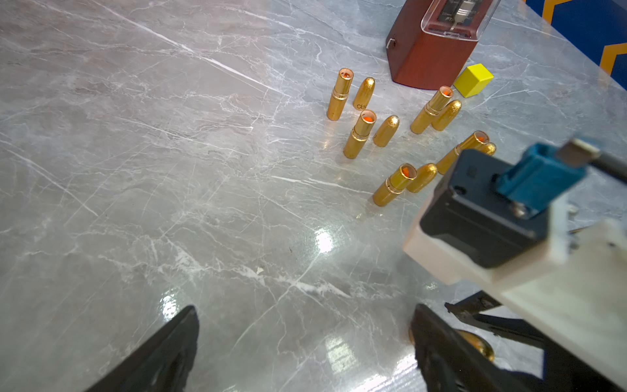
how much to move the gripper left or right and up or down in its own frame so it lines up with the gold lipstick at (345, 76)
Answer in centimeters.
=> The in-plane displacement from the gripper axis to the gold lipstick at (345, 76) amounts to 4.2 centimeters right and 8.5 centimeters up.
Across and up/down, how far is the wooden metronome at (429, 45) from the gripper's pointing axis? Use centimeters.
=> The in-plane displacement from the gripper axis to the wooden metronome at (429, 45) amounts to 15.9 centimeters right and 11.8 centimeters up.
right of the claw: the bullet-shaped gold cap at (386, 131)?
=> yep
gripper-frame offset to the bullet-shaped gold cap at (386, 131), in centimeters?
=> It's 9.3 centimeters right, 3.1 centimeters up and 19.6 centimeters forward.
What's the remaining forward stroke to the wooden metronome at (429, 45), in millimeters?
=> 270 millimeters or so.
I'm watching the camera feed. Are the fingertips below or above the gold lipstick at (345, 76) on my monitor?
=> In the photo, the fingertips are below the gold lipstick at (345, 76).
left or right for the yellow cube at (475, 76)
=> Should be right.
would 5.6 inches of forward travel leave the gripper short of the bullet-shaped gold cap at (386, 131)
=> yep
